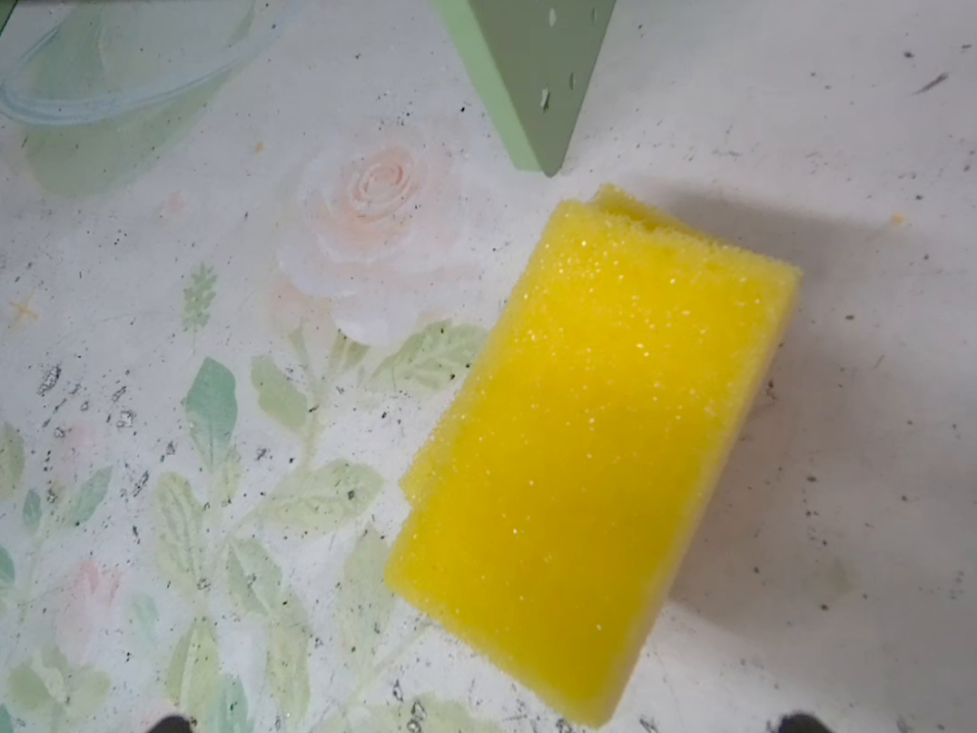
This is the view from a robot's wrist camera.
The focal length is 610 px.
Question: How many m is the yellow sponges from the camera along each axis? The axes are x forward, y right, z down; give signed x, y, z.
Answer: 0.156, 0.025, 0.016

